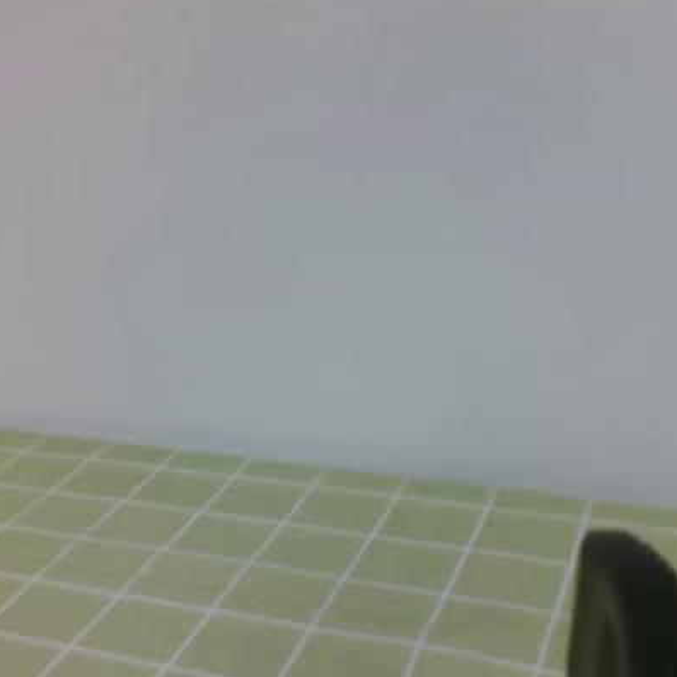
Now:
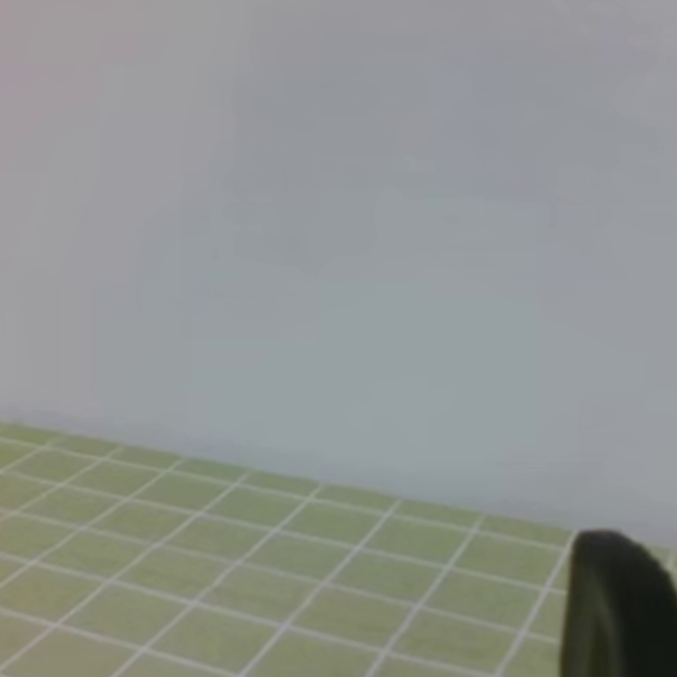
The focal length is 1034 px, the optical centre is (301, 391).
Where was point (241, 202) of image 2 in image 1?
[140, 181]
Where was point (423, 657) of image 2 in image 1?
[349, 629]
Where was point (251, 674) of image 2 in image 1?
[178, 662]
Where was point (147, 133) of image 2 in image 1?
[38, 117]
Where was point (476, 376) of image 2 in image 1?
[390, 342]
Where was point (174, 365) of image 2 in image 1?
[90, 351]
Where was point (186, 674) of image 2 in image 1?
[113, 668]
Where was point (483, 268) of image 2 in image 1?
[387, 234]
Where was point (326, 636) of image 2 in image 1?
[252, 617]
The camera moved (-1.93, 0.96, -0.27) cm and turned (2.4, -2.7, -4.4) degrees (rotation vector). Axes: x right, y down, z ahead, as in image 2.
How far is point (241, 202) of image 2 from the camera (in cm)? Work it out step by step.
Same point in image 1: (140, 181)
Lens distortion: small
Corrected for the turn = (140, 181) rotated by (-2.4, 2.7, 4.4) degrees = (205, 217)
Parallax in x = 205 − 241 = -36 px
Pixels from centre = 205 − 301 = -96 px
Depth = (focal length × move right − pixels from centre × move ahead) ÷ parallax = (1034 × (-1.93) − (-96) × (-0.27)) ÷ (-36) = (-1995.62 − 25.92) ÷ (-36) = -2021.54 ÷ (-36) = 56.2 cm
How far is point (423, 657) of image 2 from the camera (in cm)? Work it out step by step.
Same point in image 1: (349, 629)
Lens distortion: small
Corrected for the turn = (349, 629) rotated by (-2.4, 2.7, 4.4) degrees = (378, 681)
Parallax in x = 378 − 423 = -45 px
Pixels from centre = 378 − 301 = 77 px
Depth = (focal length × move right − pixels from centre × move ahead) ÷ parallax = (1034 × (-1.93) − 77 × (-0.27)) ÷ (-45) = (-1995.62 − (-20.79)) ÷ (-45) = -1974.83 ÷ (-45) = 43.9 cm
